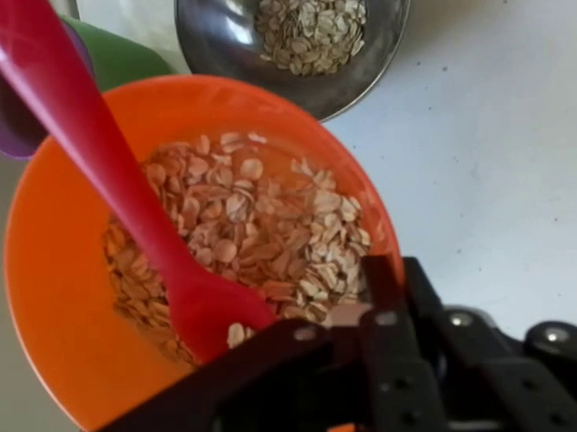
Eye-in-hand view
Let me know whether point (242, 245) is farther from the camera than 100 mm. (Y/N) Y
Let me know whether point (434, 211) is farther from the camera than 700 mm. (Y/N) N
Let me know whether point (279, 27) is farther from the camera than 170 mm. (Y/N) Y
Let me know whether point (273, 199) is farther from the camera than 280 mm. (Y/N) N
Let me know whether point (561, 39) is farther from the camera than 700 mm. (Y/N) N
